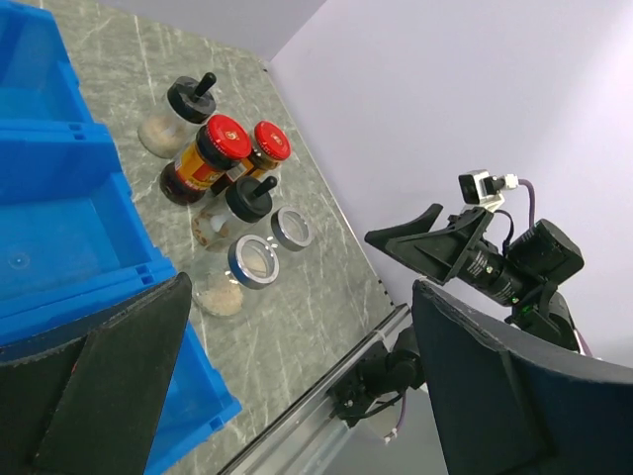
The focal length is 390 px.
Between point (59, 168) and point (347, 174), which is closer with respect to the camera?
point (59, 168)

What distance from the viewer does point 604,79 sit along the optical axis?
0.65 metres

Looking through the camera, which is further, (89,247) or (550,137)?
(550,137)

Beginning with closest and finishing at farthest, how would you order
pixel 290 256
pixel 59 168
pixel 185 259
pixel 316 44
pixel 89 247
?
pixel 59 168, pixel 89 247, pixel 185 259, pixel 290 256, pixel 316 44

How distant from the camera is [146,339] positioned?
112mm

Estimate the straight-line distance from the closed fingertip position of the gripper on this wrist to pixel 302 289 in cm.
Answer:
53.5

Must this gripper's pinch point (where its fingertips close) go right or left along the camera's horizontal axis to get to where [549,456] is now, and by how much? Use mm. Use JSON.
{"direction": "right", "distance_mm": 46}

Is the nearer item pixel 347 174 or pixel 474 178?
pixel 474 178

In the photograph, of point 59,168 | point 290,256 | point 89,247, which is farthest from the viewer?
point 290,256

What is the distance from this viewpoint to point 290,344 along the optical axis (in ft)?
1.97

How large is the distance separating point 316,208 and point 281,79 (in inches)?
15.67

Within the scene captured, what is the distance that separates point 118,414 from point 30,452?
0.03 m

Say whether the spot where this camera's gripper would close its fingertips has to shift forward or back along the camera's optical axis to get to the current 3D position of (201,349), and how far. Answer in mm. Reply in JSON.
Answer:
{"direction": "forward", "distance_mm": 274}

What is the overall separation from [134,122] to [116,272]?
1.080 feet

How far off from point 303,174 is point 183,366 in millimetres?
534

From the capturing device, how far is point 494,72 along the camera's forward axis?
0.74 m

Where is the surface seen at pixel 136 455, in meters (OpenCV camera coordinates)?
(-0.050, 0.060, 0.107)

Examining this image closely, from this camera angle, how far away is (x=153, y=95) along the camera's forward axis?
0.62 meters

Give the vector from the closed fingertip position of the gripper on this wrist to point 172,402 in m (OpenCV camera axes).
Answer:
(-0.148, 0.158, 0.266)

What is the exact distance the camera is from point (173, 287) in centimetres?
13.3

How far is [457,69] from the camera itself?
0.78 metres

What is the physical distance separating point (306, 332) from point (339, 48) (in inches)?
26.06

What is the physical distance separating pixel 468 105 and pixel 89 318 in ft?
2.70

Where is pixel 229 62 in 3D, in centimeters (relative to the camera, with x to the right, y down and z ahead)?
(-18.7, -39.0, 84.7)

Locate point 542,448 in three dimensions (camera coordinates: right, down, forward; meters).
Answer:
(0.039, 0.036, 0.065)

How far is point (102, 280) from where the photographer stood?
319 millimetres

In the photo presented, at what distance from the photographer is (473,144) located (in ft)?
2.58
